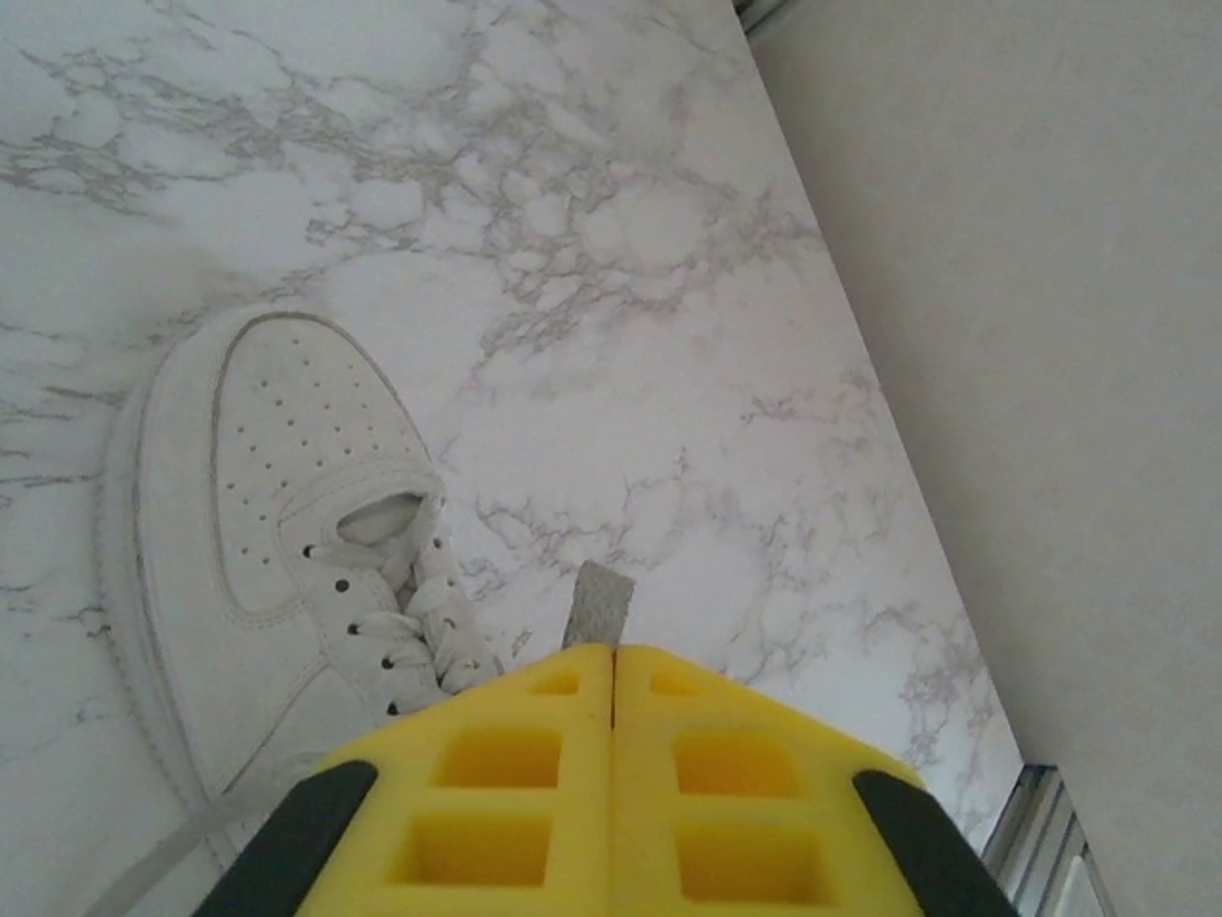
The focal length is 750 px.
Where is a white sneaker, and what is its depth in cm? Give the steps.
Pixel: (291, 606)
Opposite edges: (107, 608), (429, 463)
Span in the image = sqrt((429 - 107)**2 + (608 - 463)**2) = 353 px
True span ~ 10.4 cm
Depth = focal length * true span / span in the image = 750 * 10.4 / 353 = 22.1 cm
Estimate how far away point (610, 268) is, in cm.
42.8
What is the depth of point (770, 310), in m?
0.53
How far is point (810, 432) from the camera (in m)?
0.53
